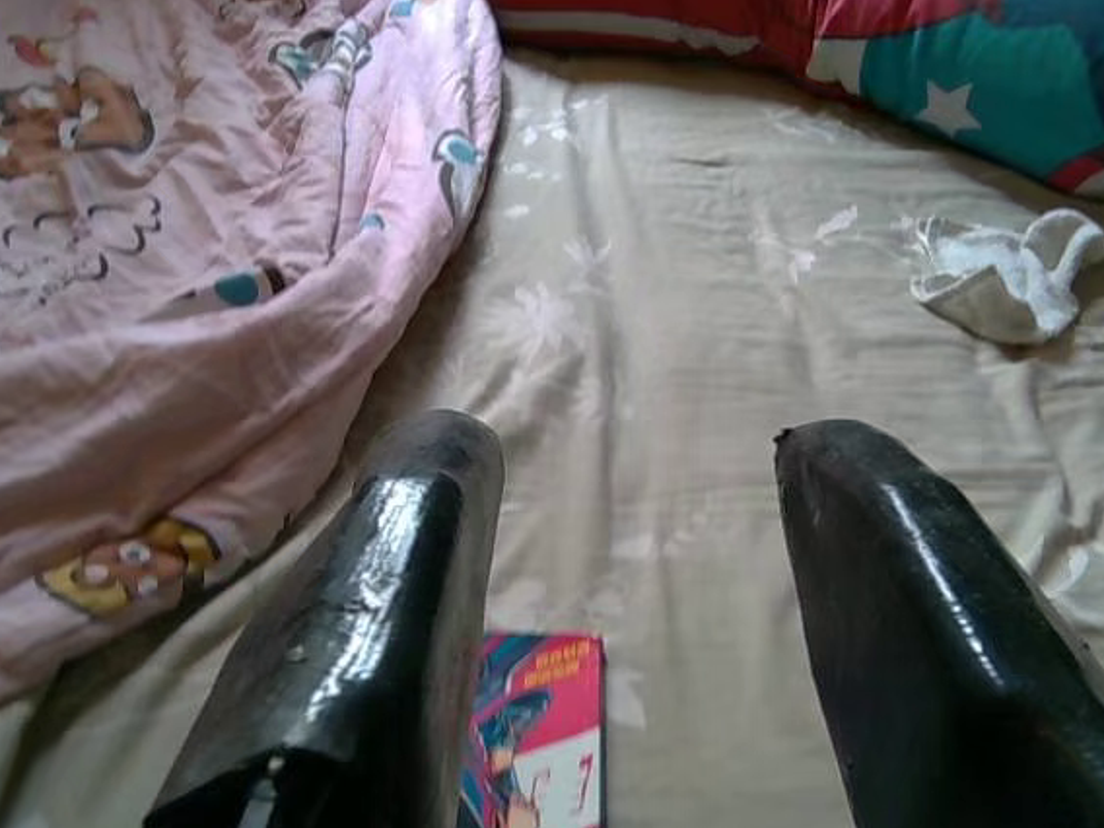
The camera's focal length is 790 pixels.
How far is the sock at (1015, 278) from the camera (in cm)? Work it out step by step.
Real size ~ 14.6 cm
Edge pixels: (910, 287), (1077, 274)
Size in pixels = sqrt((1077 - 910)**2 + (287 - 274)**2) = 168 px
Distance = focal length * real size / size in pixels = 790 * 14.6 / 168 = 68.7 cm
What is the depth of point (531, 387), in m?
0.549
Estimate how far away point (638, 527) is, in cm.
48.6
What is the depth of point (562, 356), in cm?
57.5
